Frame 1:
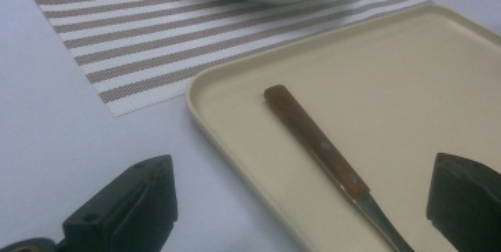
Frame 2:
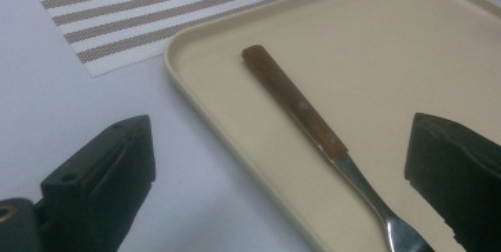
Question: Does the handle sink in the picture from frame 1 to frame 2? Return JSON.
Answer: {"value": "no"}

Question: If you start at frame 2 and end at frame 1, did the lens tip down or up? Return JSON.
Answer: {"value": "up"}

